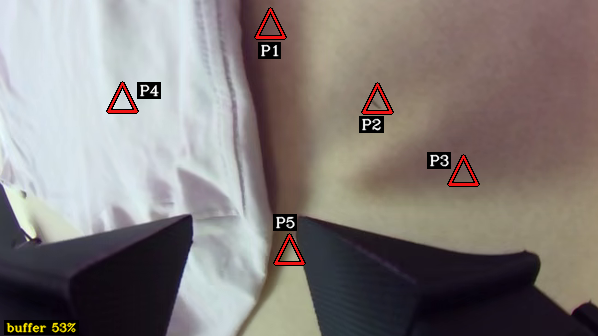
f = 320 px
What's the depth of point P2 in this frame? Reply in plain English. In this image, the depth of point P2 is roughly 0.102 metres.
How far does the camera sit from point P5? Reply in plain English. The scene depth at point P5 is 0.148 metres.
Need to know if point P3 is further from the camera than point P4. Nope
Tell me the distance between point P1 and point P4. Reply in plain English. The Euclidean distance from point P1 to point P4 measures 0.106 metres.
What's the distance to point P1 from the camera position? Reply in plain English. The photo places point P1 at a depth of 0.106 metres.
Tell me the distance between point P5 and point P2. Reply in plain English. The distance separating point P5 and point P2 is roughly 0.083 metres.
